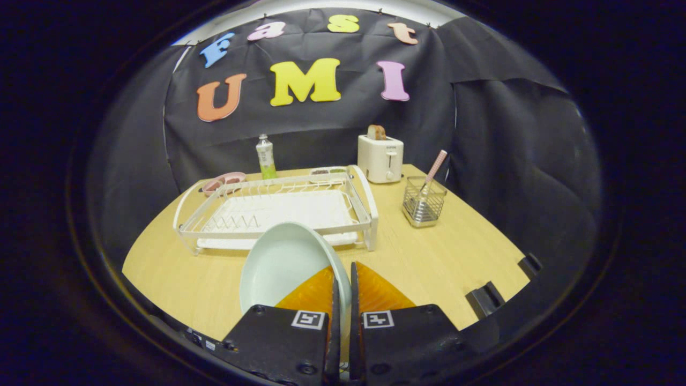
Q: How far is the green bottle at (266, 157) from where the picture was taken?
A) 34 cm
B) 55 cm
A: B)
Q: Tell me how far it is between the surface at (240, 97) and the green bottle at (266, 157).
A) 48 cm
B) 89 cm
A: A)
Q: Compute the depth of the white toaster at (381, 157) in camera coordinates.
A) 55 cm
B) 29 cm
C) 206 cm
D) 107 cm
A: A)
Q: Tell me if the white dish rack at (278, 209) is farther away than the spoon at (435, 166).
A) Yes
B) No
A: A)
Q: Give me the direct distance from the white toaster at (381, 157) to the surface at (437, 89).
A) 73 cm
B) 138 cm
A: A)
